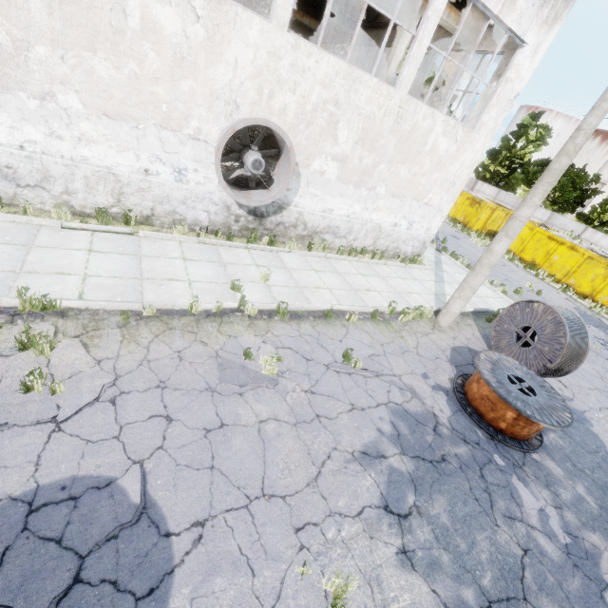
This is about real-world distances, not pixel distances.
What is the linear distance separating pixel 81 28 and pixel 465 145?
11692 mm

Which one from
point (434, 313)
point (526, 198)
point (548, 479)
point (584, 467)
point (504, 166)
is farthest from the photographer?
point (504, 166)

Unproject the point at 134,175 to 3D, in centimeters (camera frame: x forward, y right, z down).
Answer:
(774, -432, -328)

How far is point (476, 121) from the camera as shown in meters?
11.9

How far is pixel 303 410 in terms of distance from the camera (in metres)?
5.24

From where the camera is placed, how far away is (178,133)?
7562 millimetres

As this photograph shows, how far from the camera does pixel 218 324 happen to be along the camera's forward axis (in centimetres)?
629

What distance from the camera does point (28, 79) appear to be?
6.03 metres

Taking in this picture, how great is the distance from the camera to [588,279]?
64.6 ft

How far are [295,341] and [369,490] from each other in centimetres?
314

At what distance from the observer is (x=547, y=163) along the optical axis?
98.5 feet

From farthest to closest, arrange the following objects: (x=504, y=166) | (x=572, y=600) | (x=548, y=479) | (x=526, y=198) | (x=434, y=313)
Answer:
1. (x=504, y=166)
2. (x=434, y=313)
3. (x=526, y=198)
4. (x=548, y=479)
5. (x=572, y=600)

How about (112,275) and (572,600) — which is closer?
(572,600)

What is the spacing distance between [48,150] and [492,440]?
11.4 m

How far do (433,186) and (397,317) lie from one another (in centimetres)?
616

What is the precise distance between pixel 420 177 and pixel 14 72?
11380 millimetres

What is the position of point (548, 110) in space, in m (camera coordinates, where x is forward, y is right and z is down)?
(53.03, 42.67, -33.72)

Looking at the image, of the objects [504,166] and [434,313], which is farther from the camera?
[504,166]

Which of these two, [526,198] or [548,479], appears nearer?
[548,479]

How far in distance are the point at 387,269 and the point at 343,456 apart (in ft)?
28.8

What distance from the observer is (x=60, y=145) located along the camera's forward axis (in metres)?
6.84

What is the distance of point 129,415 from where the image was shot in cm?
420

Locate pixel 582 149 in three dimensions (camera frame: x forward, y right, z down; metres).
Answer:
(78.75, 72.23, -39.99)
